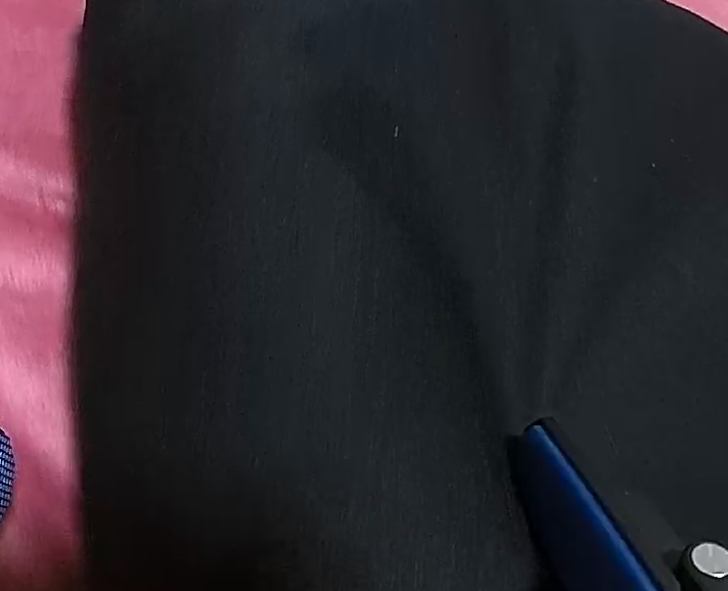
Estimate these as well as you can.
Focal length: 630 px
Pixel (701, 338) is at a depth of 151 millimetres.
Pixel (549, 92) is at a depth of 157 millimetres.
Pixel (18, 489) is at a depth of 101 millimetres.
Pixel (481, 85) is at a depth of 145 millimetres.
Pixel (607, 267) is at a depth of 147 millimetres.
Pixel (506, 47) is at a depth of 154 millimetres.
